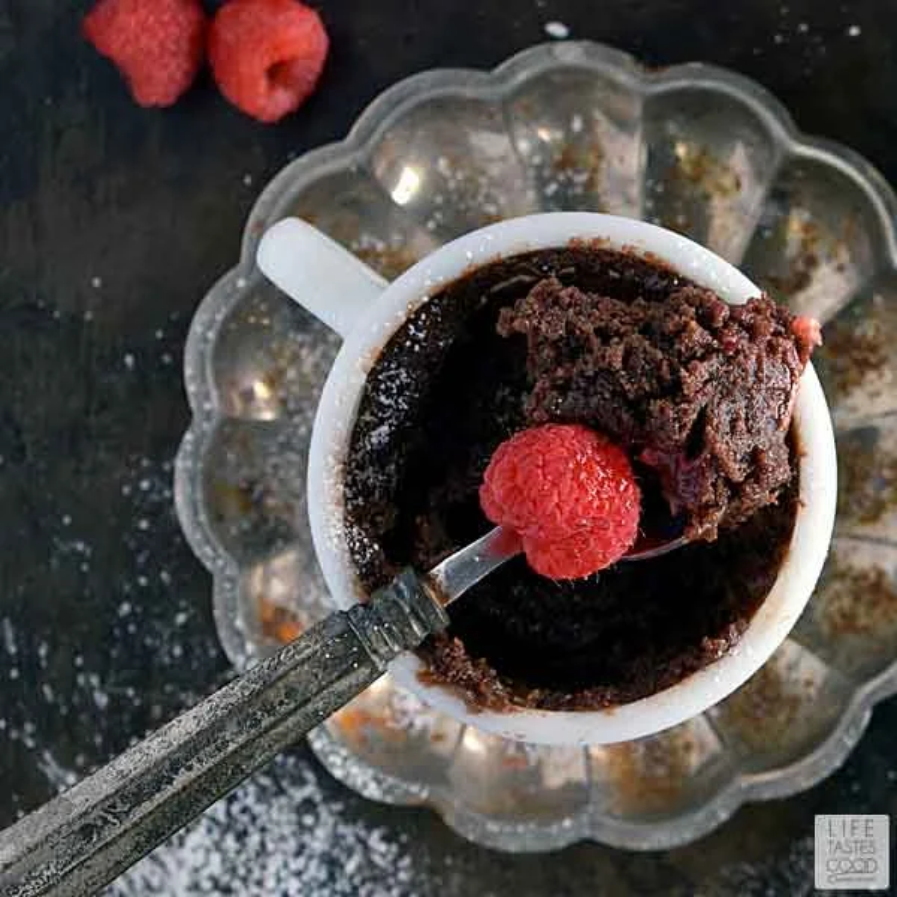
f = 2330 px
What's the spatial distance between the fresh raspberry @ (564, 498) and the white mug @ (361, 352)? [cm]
5.0 cm
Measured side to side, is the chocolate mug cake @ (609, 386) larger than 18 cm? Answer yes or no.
no
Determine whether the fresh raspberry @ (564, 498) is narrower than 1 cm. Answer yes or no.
no
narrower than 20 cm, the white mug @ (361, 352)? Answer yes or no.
yes
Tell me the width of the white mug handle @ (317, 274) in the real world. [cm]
1.1 cm
